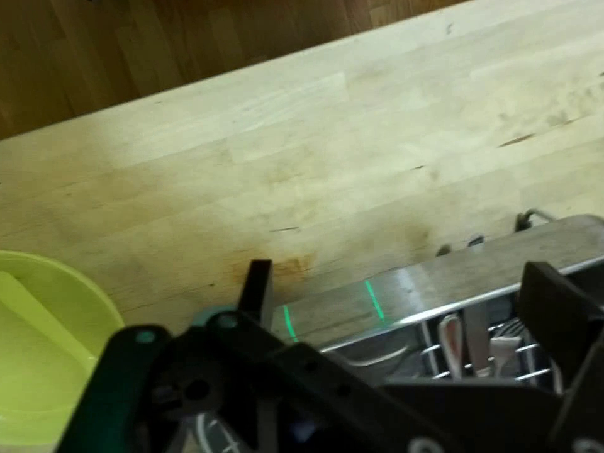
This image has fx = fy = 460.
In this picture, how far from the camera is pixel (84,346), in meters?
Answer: 0.407 m
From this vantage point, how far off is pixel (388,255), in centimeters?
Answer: 41.1 cm
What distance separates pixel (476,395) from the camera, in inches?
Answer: 3.6 in
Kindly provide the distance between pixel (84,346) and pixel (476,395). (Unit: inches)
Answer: 15.5 in
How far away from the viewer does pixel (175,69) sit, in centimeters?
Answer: 116.9 cm
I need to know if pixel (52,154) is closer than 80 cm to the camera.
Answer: Yes
